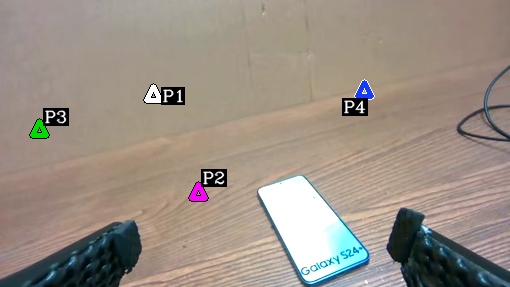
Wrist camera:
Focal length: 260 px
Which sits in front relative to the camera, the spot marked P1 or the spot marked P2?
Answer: The spot marked P2.
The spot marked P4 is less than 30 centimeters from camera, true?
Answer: Nope.
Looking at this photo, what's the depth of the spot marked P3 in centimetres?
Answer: 53.3 centimeters.
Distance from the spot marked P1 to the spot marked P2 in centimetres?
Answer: 28.0 centimeters.
